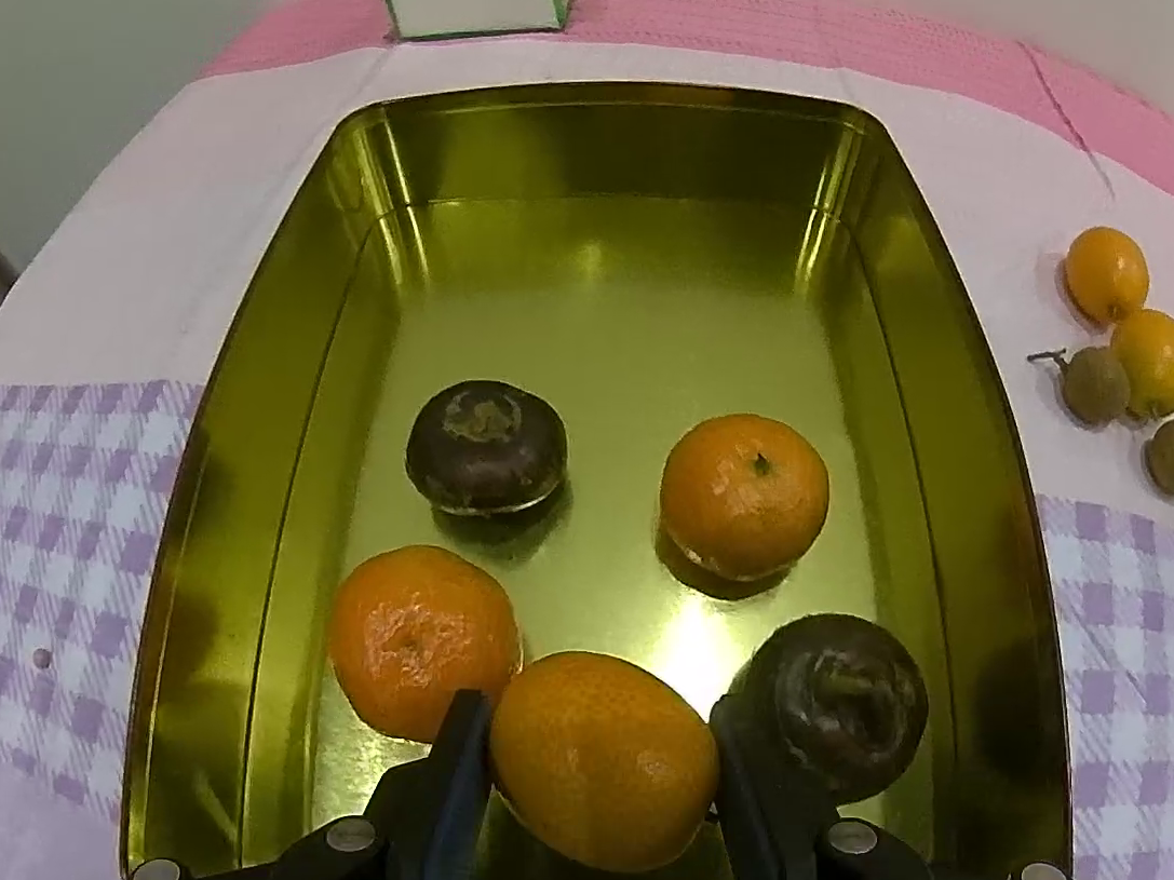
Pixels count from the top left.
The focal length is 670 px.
[request] Could a parallel gripper set to 6.8 centimeters close around the dark brown fruit near <484, 451>?
Options: Yes | No
[reply] Yes
[request] Report the point-to-point distance between the gold metal tray near <651, 256> and the dark brown fruit near <484, 451>.
Options: 5.5 centimeters | 9.9 centimeters
[reply] 9.9 centimeters
[request] Of the two, the gold metal tray and the orange near <604, 762>, which is closest to the camera?
Options: the orange | the gold metal tray
[reply] the orange
